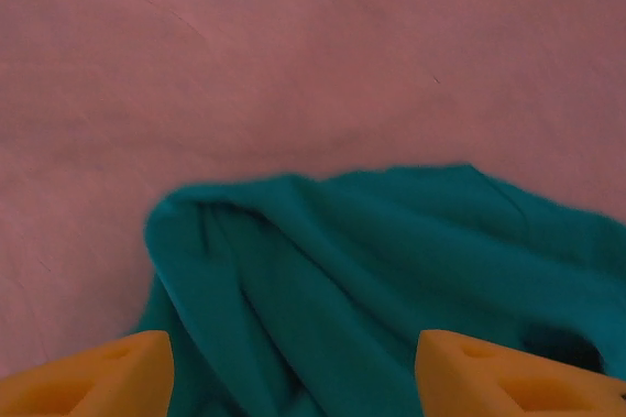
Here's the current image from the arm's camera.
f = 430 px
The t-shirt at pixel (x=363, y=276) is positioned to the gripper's right.
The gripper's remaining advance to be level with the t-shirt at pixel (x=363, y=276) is 0.090 metres.
